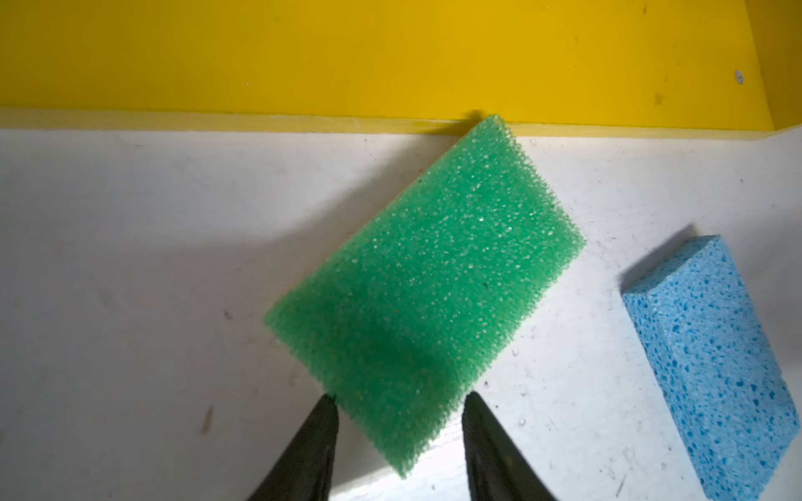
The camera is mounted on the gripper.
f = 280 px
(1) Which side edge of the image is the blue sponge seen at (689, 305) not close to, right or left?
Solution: left
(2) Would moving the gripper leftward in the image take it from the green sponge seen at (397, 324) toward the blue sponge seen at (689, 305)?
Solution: no
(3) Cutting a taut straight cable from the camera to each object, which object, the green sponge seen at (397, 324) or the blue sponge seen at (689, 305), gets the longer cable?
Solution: the blue sponge
